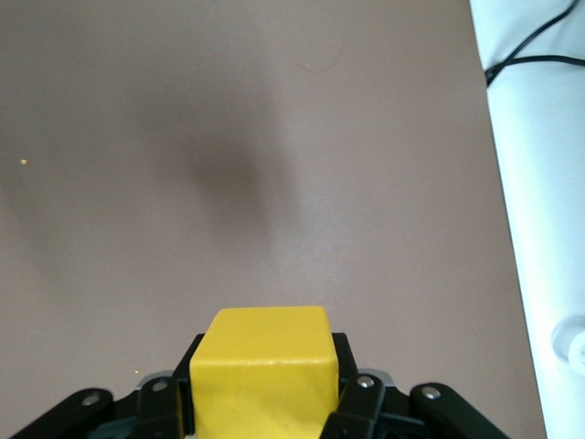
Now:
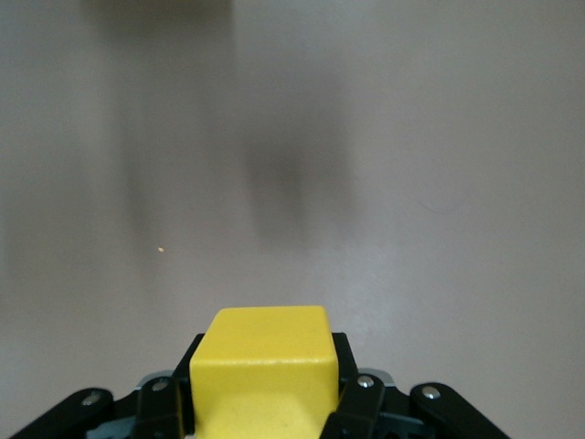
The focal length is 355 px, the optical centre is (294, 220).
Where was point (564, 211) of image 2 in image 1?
[435, 46]
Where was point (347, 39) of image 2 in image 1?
out of view
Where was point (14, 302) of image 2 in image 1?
out of view
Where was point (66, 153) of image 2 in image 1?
out of view
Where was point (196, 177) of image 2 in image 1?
[46, 64]
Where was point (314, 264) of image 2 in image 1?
[201, 141]
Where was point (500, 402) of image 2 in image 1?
[407, 246]
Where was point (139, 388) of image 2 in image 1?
on the gripper
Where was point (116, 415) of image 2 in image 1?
on the gripper
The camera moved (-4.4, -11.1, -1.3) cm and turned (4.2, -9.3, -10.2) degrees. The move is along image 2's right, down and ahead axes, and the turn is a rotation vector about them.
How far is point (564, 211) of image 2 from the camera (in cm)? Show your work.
Match in image 1: (435, 46)
Lens distortion: small
Corrected for the turn = (435, 46) rotated by (-4.2, 9.3, 10.2) degrees = (530, 97)
Shift in y = 97 - 211 = -114 px
Pixels from centre = 97 - 220 = -123 px
Depth = (focal length · move down - pixels from centre · move ahead) / shift = (355 · (-11.1) - (-123) · (-1.3)) / (-114) = (-3940.5 - 159.9) / (-114) = -4100.4 / (-114) = 36.0 cm
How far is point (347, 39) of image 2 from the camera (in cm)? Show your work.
Match in image 1: out of view, so can't triangulate
Depth by eye ≈ 36.8 cm
